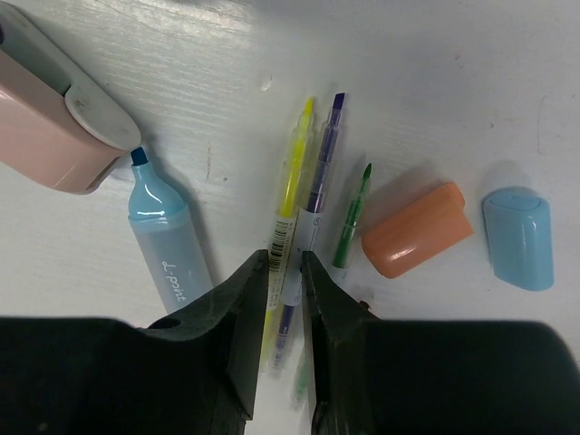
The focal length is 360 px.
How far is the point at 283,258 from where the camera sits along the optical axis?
6.07 inches

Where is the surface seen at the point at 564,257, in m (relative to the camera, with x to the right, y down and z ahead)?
(0.122, 0.020, 0.161)

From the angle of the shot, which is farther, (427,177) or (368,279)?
(368,279)

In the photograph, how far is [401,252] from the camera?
0.14 meters

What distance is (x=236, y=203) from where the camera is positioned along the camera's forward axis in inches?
5.75

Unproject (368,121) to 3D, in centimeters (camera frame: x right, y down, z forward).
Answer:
(2.6, -3.5, 13.2)

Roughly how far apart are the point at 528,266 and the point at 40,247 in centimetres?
20.5

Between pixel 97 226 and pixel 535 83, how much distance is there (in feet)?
0.59

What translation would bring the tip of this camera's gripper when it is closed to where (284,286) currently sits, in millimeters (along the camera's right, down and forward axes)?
(0, 14, 13)

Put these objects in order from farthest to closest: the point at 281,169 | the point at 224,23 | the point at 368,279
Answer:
the point at 368,279, the point at 281,169, the point at 224,23

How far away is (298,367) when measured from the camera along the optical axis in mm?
189

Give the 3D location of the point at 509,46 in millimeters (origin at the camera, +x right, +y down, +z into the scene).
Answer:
(73, -58, 121)

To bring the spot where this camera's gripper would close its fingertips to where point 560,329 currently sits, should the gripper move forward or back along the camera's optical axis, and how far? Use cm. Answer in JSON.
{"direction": "forward", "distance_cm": 3.2}

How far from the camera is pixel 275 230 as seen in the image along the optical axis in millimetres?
149

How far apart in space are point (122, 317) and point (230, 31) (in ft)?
0.46

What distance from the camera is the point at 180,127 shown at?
0.13m

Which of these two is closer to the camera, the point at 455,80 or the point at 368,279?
the point at 455,80

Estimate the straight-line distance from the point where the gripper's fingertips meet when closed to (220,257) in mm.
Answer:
30

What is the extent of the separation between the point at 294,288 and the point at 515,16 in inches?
5.21

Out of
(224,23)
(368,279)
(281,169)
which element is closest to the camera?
(224,23)

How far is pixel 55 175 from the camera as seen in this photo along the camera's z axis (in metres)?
0.11

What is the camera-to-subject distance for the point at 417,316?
0.17 meters

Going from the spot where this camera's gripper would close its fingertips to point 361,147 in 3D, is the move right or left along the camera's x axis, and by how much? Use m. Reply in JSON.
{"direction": "right", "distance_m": 0.030}

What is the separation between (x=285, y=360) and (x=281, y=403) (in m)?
0.04

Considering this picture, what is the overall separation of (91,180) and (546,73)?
0.16m

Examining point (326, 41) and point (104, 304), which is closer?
point (326, 41)

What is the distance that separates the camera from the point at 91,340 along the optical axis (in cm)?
3.3
